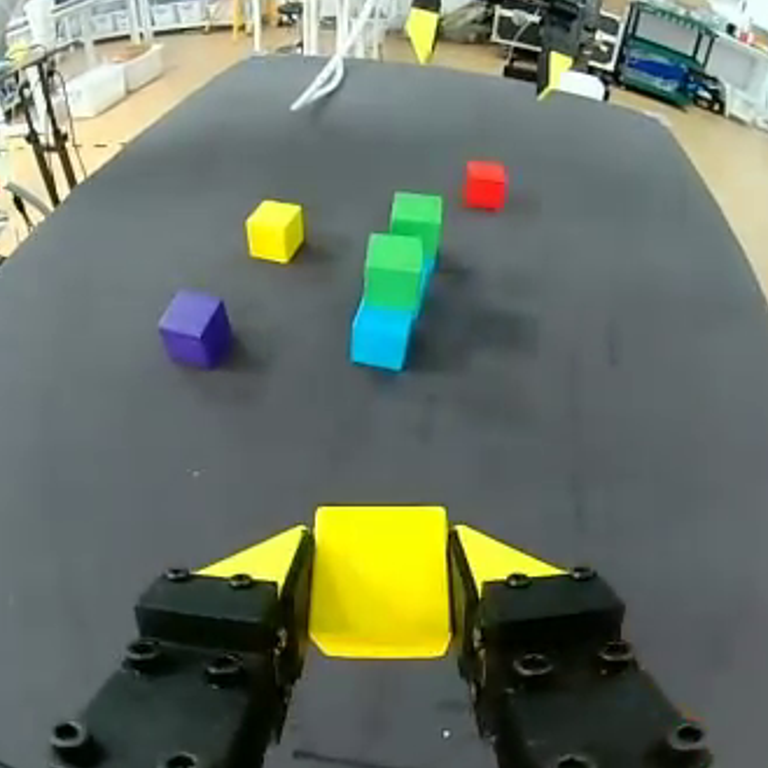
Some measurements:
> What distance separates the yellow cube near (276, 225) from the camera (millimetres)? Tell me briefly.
Maybe 321 millimetres.
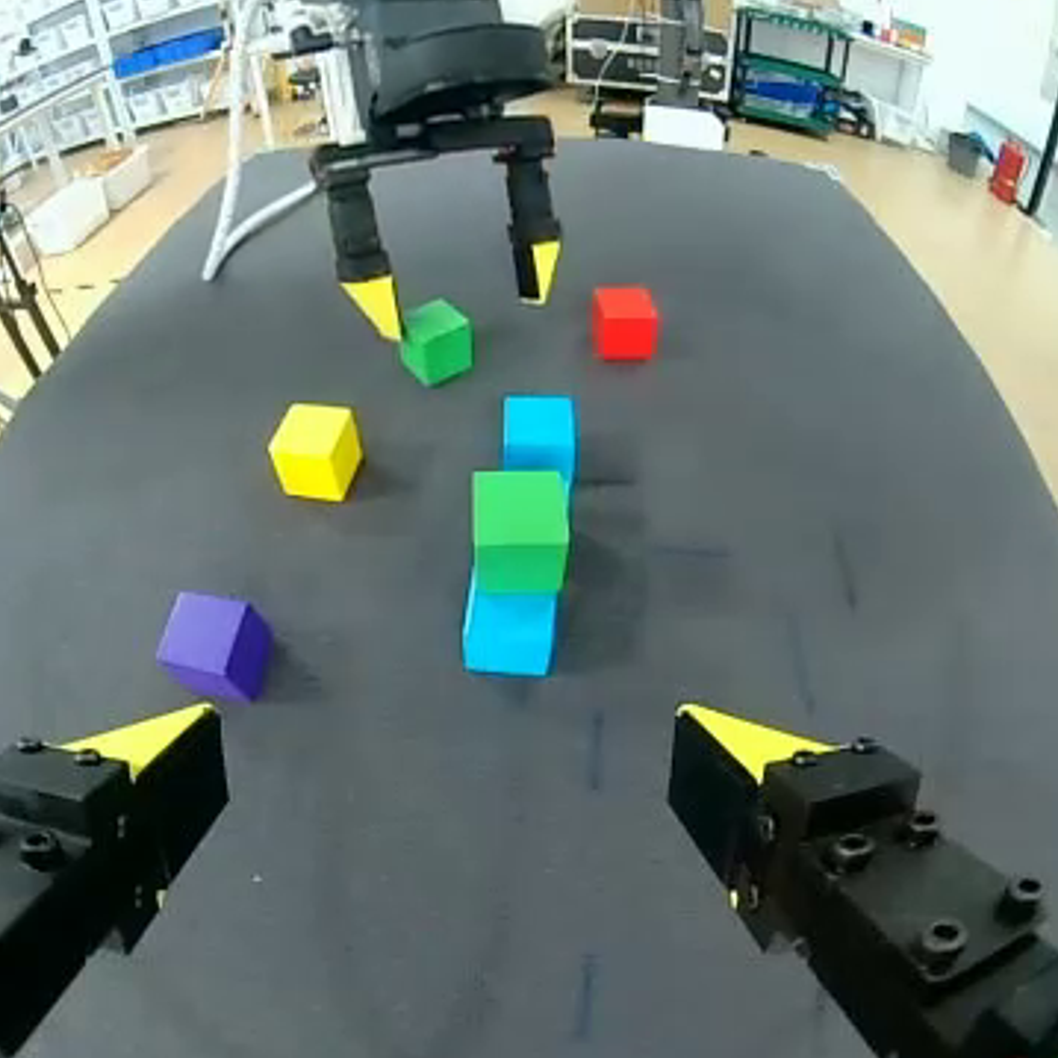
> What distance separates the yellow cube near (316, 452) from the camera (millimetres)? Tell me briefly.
Maybe 260 millimetres.
